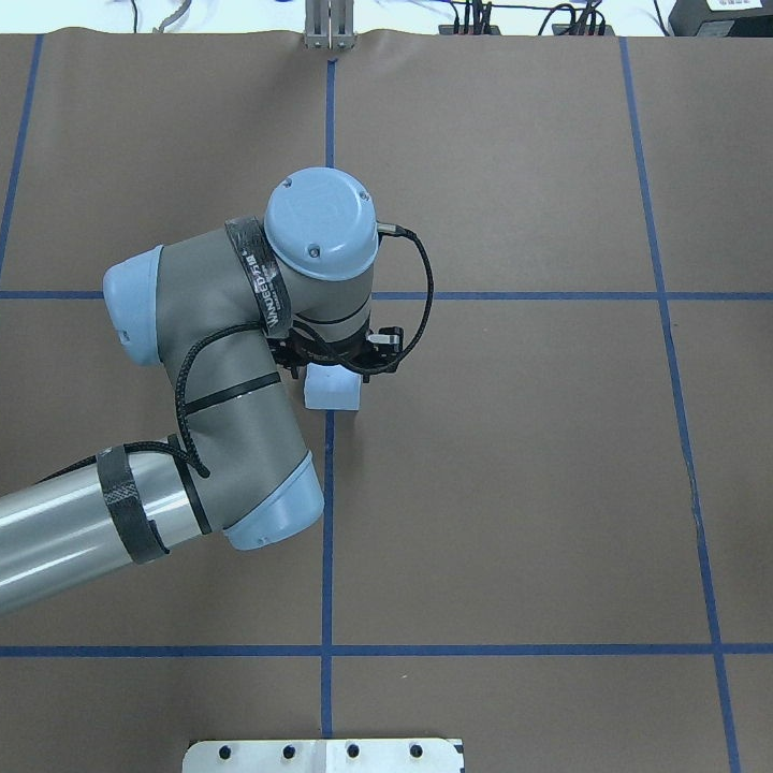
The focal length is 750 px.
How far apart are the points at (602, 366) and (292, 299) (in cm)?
47.9
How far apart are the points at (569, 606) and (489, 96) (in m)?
0.662
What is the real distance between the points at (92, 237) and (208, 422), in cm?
51.1
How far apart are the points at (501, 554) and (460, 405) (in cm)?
17.0
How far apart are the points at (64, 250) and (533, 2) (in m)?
0.835
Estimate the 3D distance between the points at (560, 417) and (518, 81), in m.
0.479
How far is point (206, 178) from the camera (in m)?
0.955
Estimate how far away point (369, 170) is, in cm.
96.7
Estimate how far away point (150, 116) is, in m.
0.987
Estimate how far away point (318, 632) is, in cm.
76.5
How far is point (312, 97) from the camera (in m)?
1.000
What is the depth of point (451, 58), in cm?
102.9
